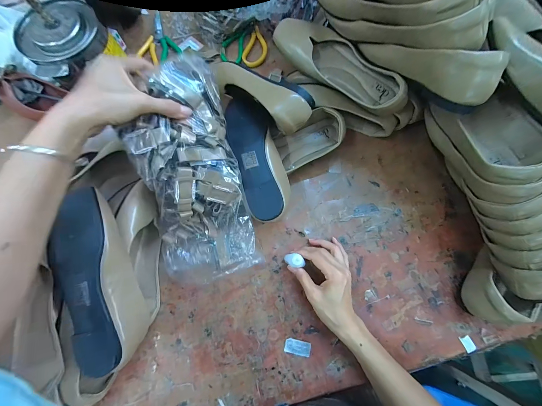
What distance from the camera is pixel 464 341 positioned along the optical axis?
1.189 feet

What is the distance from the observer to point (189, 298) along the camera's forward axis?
387 mm

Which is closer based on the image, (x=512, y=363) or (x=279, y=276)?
(x=279, y=276)

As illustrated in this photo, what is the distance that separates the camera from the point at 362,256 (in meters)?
0.398

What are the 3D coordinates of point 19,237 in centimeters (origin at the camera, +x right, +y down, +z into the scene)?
(-20.9, 2.8, 19.2)

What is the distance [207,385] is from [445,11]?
0.584 m

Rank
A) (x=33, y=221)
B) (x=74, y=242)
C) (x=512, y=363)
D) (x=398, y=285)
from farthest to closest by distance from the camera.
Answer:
1. (x=512, y=363)
2. (x=398, y=285)
3. (x=74, y=242)
4. (x=33, y=221)

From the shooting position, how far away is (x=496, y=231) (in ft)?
1.061

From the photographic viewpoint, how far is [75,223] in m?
0.298

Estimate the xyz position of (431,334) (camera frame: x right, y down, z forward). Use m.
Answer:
(0.253, 0.208, 0.365)

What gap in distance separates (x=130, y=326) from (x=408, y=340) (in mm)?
411

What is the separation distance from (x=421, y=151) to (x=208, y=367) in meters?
0.536

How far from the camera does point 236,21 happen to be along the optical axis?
48.0 centimetres

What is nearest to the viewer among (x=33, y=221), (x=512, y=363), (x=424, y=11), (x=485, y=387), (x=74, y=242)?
(x=33, y=221)

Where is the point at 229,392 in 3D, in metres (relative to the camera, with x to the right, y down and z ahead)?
(-0.064, 0.289, 0.352)

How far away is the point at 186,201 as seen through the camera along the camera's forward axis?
326 millimetres

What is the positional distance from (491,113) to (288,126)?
289mm

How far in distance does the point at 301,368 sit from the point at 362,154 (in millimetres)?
384

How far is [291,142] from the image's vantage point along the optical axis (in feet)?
1.451

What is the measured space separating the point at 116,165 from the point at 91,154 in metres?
0.043

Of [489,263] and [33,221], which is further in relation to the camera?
[489,263]

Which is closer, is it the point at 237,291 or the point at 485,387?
the point at 237,291

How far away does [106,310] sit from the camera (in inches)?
11.30
